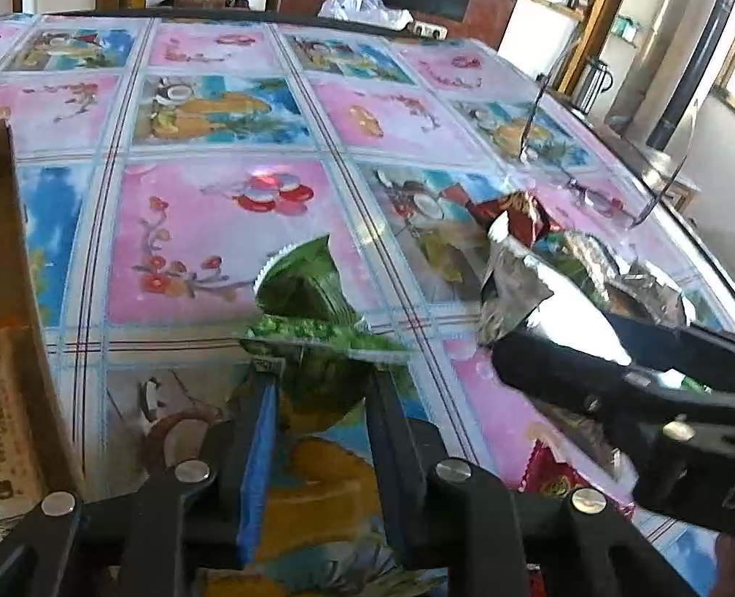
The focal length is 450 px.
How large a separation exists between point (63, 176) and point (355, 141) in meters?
0.204

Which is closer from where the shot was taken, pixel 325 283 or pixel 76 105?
pixel 325 283

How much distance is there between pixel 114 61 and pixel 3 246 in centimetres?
25.7

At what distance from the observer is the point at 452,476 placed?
0.079m

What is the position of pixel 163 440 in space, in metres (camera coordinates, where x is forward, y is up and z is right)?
(0.144, -0.053, -0.072)

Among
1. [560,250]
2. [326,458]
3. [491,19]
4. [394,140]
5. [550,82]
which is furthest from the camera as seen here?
[550,82]

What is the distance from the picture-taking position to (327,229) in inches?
9.53

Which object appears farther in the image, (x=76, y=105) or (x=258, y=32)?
(x=258, y=32)

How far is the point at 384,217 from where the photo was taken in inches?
10.33

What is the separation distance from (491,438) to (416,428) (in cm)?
10.3

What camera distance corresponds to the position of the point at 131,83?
0.986 feet

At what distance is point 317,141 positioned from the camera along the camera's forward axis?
11.89 inches

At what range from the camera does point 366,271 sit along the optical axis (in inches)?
8.99

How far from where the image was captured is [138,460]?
0.446 feet

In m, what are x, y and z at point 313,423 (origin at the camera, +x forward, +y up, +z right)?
(0.129, -0.037, -0.016)

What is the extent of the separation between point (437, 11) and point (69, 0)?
1397 mm

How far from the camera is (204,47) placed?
0.384m

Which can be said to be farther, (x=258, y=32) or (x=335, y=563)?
(x=258, y=32)

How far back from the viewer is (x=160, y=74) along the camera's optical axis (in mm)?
322

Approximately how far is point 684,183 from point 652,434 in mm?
1964

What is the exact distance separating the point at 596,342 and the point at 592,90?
7.779ft

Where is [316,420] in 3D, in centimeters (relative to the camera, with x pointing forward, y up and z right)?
(12.8, -3.6, -1.4)

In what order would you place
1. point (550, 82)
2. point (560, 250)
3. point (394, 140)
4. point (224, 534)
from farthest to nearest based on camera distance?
1. point (550, 82)
2. point (394, 140)
3. point (560, 250)
4. point (224, 534)
